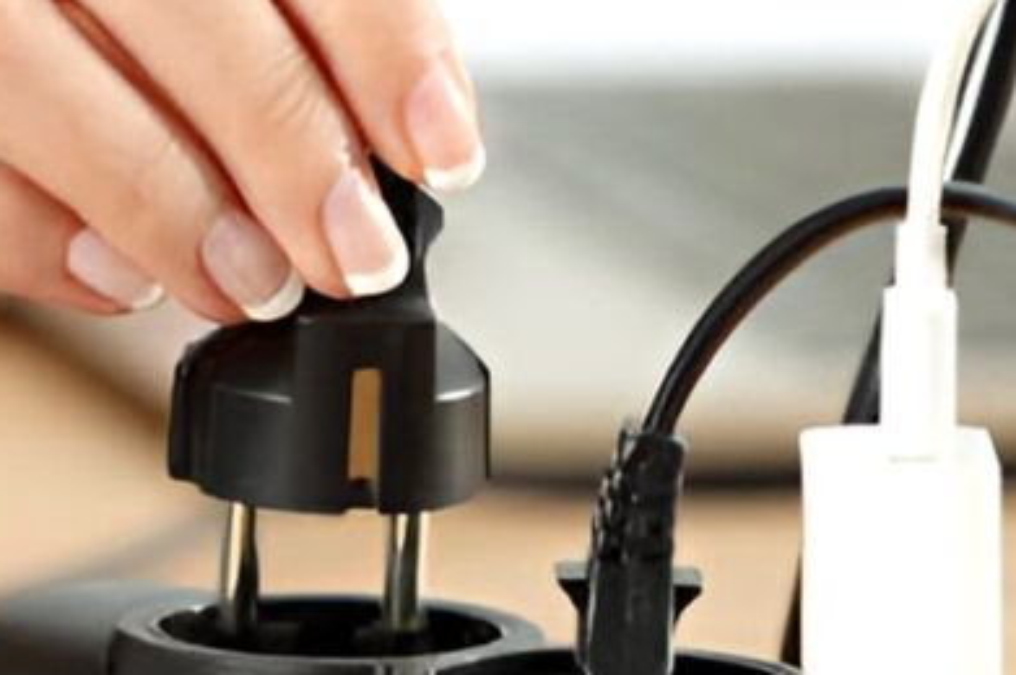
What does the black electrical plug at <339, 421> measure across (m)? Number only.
0.042
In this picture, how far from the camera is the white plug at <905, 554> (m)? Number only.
0.698
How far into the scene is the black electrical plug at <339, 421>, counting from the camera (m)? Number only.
0.759
